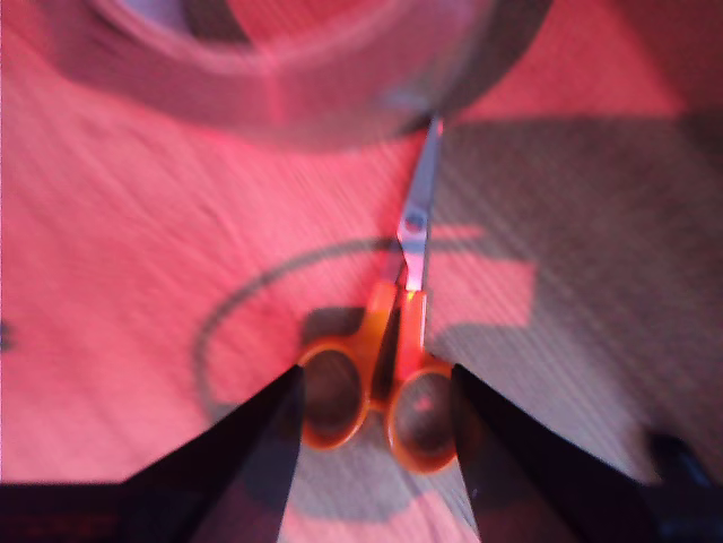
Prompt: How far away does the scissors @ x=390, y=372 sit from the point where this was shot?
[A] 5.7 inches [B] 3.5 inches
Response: A

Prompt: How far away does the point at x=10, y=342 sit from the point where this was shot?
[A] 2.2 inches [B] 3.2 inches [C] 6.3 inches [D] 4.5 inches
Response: C

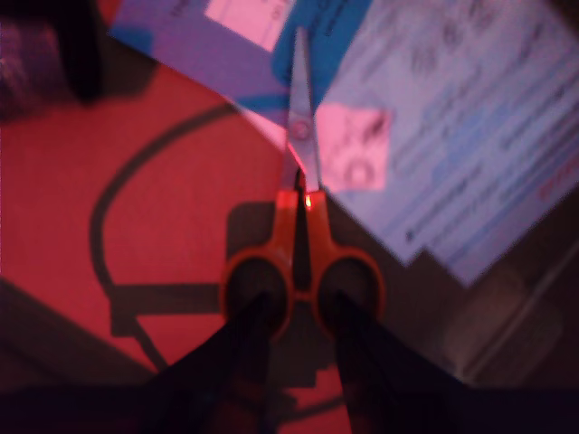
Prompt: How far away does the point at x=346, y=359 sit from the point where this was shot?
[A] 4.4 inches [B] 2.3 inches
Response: A

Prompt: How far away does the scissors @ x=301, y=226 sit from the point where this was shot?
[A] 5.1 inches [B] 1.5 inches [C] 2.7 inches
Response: A

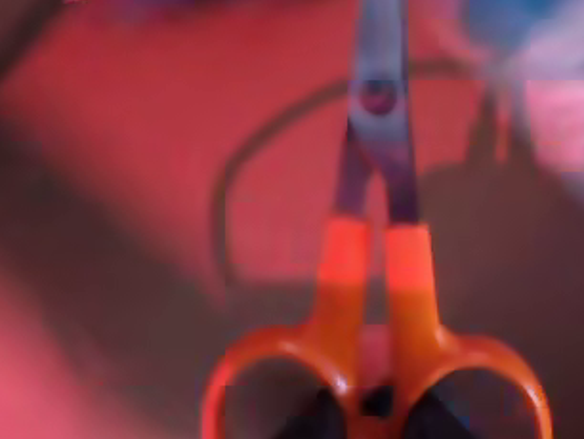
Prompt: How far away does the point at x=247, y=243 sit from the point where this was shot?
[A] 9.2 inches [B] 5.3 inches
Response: A

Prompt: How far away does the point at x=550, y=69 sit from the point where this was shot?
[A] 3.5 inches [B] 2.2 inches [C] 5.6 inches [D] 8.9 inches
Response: D

